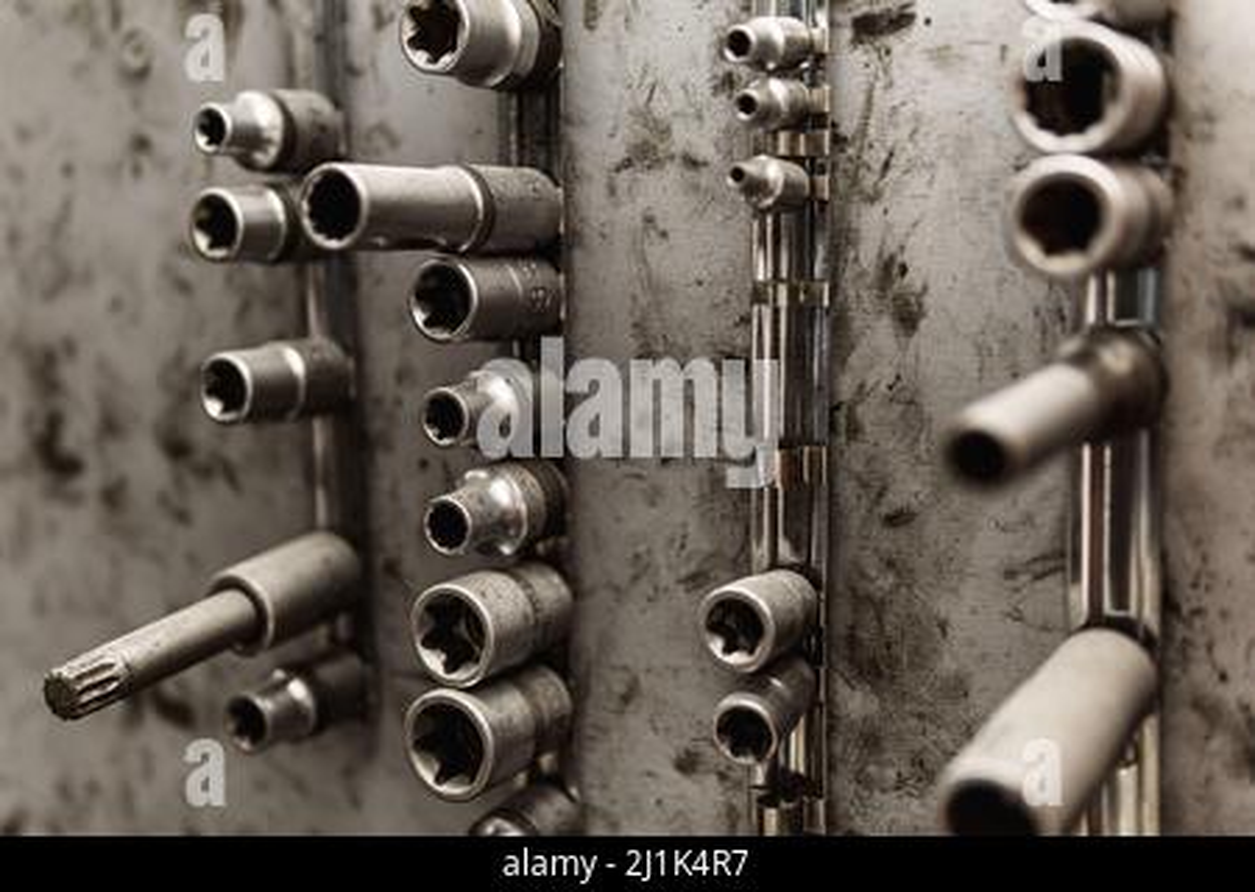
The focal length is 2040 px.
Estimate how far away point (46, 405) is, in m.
0.622
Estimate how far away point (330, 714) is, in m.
0.577
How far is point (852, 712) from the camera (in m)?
0.523
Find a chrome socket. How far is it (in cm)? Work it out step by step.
Location: (430, 210)
Edges: (302, 207), (561, 210)
Size in pixels = sqrt((561 - 302)**2 + (210 - 207)**2) = 259 px
True size ~ 6.3 cm
Depth = focal length * true size / size in pixels = 2040 * 6.3 / 259 = 49.6 cm
